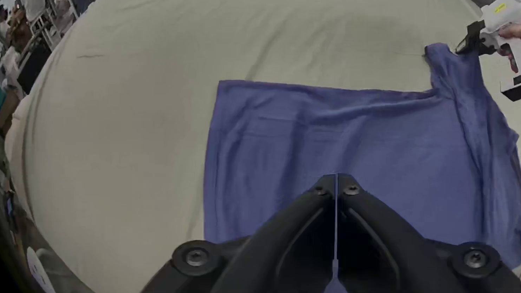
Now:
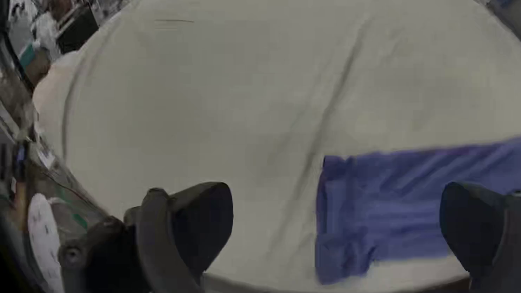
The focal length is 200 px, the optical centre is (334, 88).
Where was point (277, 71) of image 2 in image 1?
[164, 113]
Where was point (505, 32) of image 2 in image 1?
[473, 8]
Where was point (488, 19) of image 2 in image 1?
out of view
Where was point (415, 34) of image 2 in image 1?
[353, 26]
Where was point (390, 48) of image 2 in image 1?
[312, 54]
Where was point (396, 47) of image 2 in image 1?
[321, 51]
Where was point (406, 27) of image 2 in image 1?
[342, 18]
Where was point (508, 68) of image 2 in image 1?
hidden
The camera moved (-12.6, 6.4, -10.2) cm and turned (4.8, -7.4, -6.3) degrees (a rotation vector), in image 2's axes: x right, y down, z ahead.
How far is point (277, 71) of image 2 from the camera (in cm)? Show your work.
Match in image 1: (164, 113)
Lens distortion: too large to triangulate
Estimated depth ≈ 36.4 cm
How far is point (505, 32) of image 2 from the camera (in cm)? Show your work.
Match in image 1: (473, 8)
Lens distortion: too large to triangulate
Estimated depth ≈ 84.4 cm
